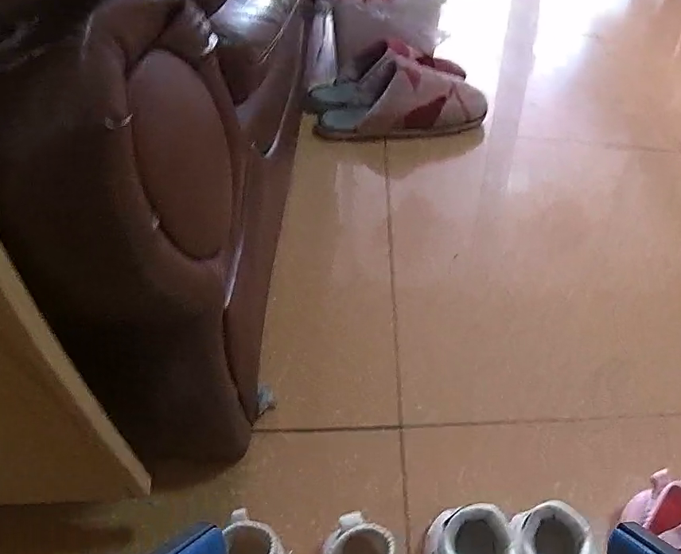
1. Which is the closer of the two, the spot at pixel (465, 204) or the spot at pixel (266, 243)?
spot at pixel (266, 243)
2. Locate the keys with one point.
Not found
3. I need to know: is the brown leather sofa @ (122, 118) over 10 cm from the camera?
Yes
